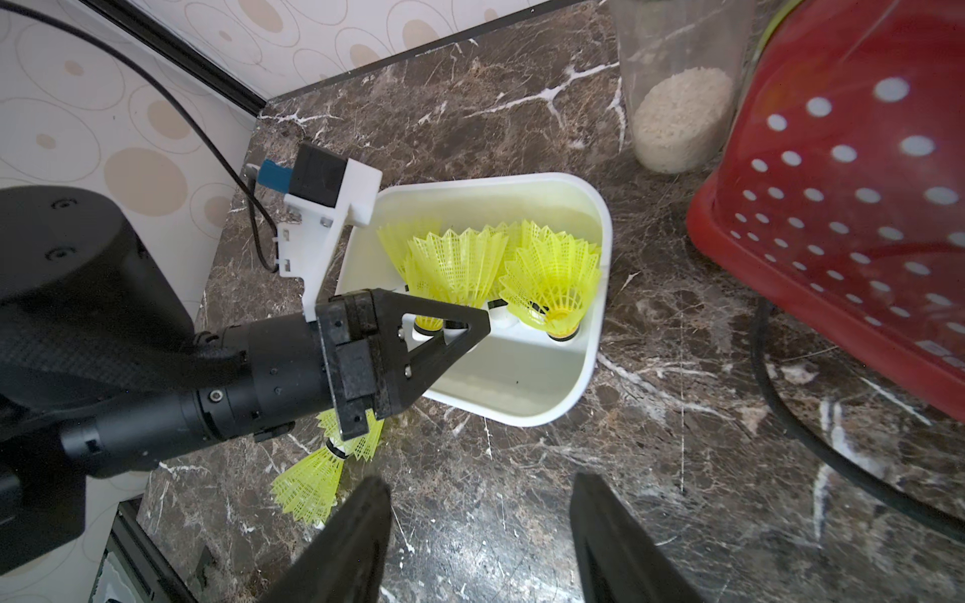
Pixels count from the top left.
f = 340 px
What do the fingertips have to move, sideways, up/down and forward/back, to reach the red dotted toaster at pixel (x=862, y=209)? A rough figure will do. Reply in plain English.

Move 5 inches to the right, 2 inches up and 2 inches forward.

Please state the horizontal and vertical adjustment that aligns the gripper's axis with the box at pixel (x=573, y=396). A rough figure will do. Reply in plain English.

To line the gripper up with the box at pixel (x=573, y=396) in its own frame, it should move 2 inches to the right and 2 inches down.

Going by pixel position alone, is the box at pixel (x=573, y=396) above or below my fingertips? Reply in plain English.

In the frame, the box at pixel (x=573, y=396) is above the fingertips.

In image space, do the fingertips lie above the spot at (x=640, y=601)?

Yes.

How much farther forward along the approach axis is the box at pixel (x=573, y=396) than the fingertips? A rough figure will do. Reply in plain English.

4 inches ahead.

